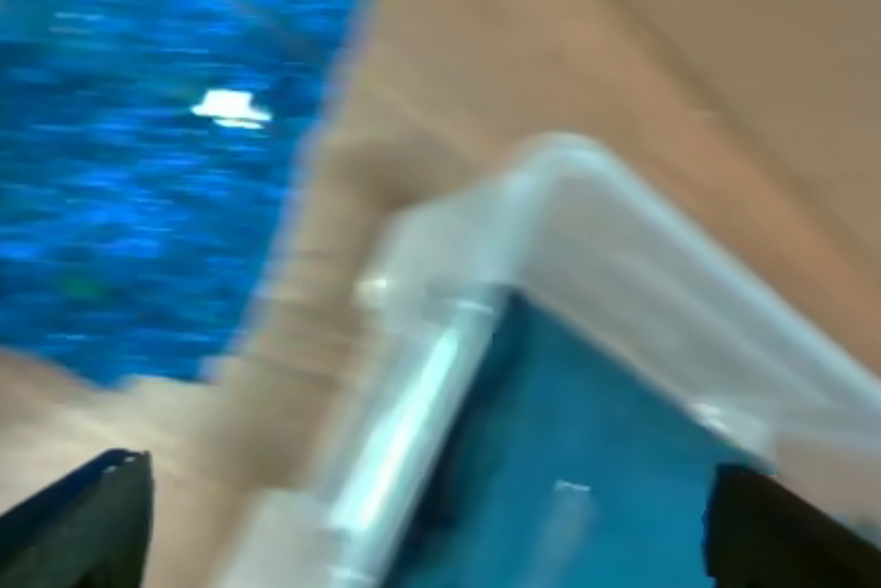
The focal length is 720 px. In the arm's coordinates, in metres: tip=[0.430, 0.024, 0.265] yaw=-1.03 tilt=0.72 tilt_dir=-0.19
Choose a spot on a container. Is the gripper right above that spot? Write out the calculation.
Container: at (558, 231)
Going straight down, the gripper lands at: (128, 340)
Gap right in the image ~ 0.197 m
Gap up in the image ~ 0.053 m
Image right, in the arm's axes = (cos(yaw), sin(yaw)) = (cos(-1.03), sin(-1.03)) = (0.515, -0.857)
Image up, in the arm's axes = (-sin(yaw), cos(yaw)) = (0.857, 0.515)
Move = gap right * image right + gap up * image up = 0.197 * (0.515, -0.857) + 0.053 * (0.857, 0.515) = (0.147, -0.142) m
Target = tip + move = (0.430, 0.024) + (0.147, -0.142) = (0.577, -0.118) m
Length of the move = sqrt(0.147**2 + (-0.142)**2) = 0.204 m
Lined up (within 0.02 m)? 0.204 >= 0.02, so no
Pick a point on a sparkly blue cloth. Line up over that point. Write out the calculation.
Sparkly blue cloth: at (127, 43)
Going straight down, the gripper lands at: (128, 340)
Gap right in the image ~ -0.005 m
Gap up in the image ~ 0.127 m
Image right, in the arm's axes = (cos(yaw), sin(yaw)) = (cos(-1.03), sin(-1.03)) = (0.515, -0.857)
Image up, in the arm's axes = (-sin(yaw), cos(yaw)) = (0.857, 0.515)
Move = gap right * image right + gap up * image up = -0.005 * (0.515, -0.857) + 0.127 * (0.857, 0.515) = (0.106, 0.070) m
Target = tip + move = (0.430, 0.024) + (0.106, 0.070) = (0.536, 0.094) m
Length of the move = sqrt(0.106**2 + 0.070**2) = 0.127 m
Lined up already (within 0.02 m)? 0.127 >= 0.02, so no
